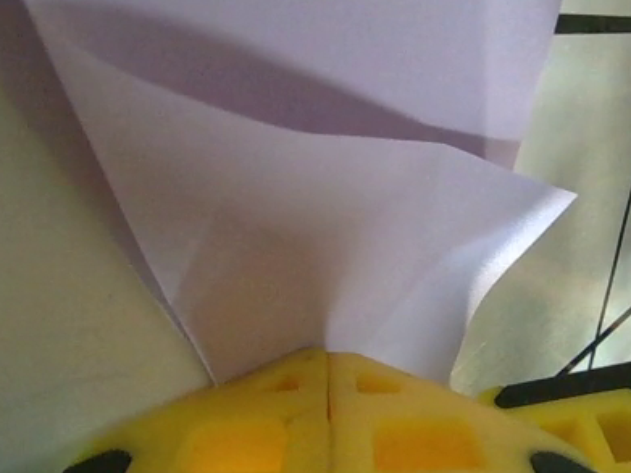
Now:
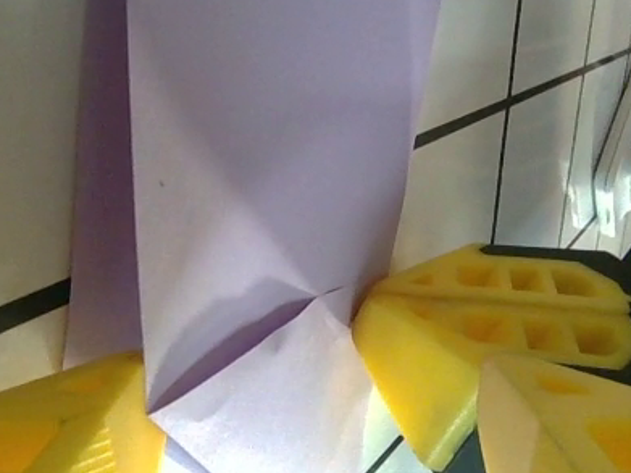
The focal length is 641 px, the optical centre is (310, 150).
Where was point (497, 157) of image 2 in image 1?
out of view
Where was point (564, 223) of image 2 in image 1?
out of view
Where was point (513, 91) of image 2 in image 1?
out of view
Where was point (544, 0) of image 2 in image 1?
out of view
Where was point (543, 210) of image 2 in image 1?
out of view
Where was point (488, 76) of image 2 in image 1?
out of view
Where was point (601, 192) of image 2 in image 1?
out of view
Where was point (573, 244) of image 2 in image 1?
out of view
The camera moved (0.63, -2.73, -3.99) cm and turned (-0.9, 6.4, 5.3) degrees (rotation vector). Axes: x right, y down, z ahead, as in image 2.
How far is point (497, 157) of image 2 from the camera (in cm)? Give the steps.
Match in image 1: out of view, so can't triangulate
Depth ≈ 22.9 cm
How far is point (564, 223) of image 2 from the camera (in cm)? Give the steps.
Match in image 1: out of view, so can't triangulate
Depth ≈ 33.0 cm
